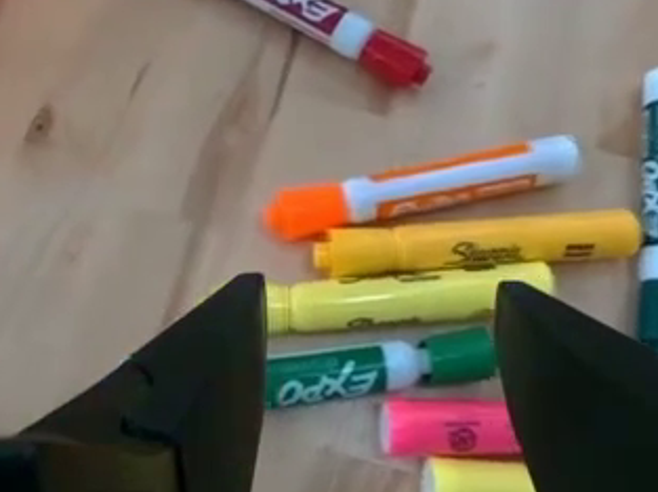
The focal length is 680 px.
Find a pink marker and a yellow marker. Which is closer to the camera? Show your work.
Pink marker: pixel (427, 425), depth: about 22.2 cm
Yellow marker: pixel (577, 236), depth: about 25.3 cm
Comparison: 22.2 < 25.3
Answer: pink marker
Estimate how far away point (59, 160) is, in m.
0.254
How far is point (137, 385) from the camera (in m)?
0.068
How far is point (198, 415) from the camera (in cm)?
6.5
